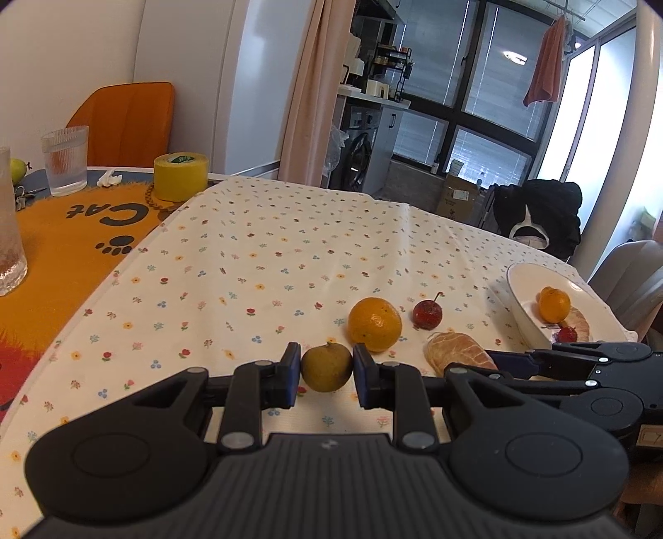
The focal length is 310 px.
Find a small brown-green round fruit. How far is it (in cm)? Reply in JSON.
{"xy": [325, 365], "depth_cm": 13.0}
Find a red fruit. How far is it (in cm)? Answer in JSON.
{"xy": [427, 313], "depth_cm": 25.3}
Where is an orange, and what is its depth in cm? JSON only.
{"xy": [373, 321], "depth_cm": 21.2}
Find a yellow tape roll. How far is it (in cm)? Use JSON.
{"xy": [180, 175], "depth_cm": 35.8}
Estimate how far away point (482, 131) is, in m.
2.252
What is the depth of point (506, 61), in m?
1.848
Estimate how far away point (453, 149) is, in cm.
248.7
